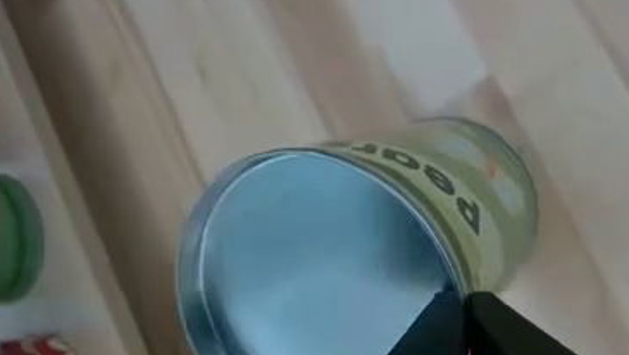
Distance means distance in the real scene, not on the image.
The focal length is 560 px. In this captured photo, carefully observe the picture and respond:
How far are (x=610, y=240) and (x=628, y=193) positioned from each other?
0.02 metres

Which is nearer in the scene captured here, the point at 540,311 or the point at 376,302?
the point at 376,302

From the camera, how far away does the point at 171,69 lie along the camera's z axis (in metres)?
0.32

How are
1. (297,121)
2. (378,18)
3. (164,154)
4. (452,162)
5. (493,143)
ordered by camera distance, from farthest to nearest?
(164,154), (297,121), (378,18), (493,143), (452,162)

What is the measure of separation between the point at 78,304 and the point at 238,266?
0.614 feet

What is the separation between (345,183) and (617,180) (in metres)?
0.14

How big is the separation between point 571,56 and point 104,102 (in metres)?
0.26

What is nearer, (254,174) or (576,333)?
(254,174)

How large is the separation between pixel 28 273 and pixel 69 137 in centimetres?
9.5

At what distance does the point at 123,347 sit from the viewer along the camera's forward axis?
274 millimetres

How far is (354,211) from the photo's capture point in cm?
12.1

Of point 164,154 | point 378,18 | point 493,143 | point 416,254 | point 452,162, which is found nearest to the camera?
point 416,254

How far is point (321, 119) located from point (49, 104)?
0.19 meters

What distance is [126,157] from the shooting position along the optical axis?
33.7 cm

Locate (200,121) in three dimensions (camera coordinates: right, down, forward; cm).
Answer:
(-5.8, -2.9, 31.1)

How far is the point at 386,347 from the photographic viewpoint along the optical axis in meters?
0.12

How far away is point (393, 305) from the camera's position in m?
0.12

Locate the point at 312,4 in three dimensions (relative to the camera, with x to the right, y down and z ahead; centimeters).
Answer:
(0.1, -8.2, 27.8)

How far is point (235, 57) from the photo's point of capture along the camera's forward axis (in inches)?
11.82

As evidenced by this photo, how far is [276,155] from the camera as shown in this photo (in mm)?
123

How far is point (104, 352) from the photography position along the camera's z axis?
0.913 feet

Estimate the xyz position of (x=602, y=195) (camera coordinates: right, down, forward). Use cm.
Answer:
(11.4, 0.7, 20.7)

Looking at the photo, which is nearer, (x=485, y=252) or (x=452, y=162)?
(x=485, y=252)
